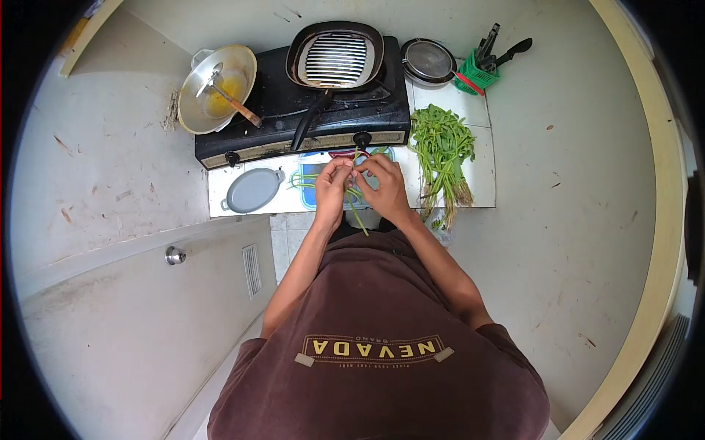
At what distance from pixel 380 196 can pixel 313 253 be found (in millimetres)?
167

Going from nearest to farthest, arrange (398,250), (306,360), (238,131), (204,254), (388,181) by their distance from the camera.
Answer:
1. (306,360)
2. (388,181)
3. (398,250)
4. (238,131)
5. (204,254)

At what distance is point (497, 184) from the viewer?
2.338 ft

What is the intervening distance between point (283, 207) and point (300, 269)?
129.2 centimetres

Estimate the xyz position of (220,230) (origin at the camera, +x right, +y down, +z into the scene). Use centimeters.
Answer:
(-63.9, 1.0, 91.7)

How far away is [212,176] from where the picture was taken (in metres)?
0.73

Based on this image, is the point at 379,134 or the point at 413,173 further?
the point at 413,173

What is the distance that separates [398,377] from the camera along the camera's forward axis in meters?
0.19

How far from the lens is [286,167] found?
71.8 cm

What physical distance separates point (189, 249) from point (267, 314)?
0.58 meters

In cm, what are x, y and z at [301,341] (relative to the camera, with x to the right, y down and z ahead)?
(-7.1, 14.2, 25.3)

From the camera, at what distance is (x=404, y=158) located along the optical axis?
70.8 centimetres

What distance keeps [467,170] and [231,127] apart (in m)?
0.80

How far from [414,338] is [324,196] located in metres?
0.29

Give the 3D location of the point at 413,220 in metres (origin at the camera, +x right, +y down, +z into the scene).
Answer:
(0.109, -0.016, 0.435)

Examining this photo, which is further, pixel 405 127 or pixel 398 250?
pixel 405 127

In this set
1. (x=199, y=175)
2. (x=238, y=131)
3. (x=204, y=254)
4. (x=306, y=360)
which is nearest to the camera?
(x=306, y=360)

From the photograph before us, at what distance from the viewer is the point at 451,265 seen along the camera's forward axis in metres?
0.42

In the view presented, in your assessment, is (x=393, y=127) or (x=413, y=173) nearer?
(x=393, y=127)

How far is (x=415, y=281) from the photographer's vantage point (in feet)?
1.25

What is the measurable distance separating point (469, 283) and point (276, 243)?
1.46 m

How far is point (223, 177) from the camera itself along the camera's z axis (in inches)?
28.65

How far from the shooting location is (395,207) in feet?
1.36
